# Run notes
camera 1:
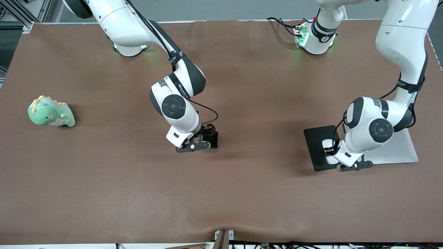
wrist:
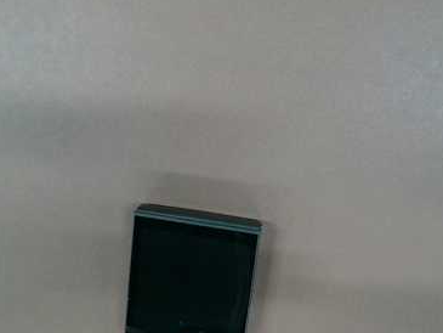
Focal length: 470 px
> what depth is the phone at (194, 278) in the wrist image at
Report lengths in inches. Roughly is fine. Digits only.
10
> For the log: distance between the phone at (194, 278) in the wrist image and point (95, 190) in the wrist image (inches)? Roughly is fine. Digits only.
3
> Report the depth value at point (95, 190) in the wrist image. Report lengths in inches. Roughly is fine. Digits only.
11
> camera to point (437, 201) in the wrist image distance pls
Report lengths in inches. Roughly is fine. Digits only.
10
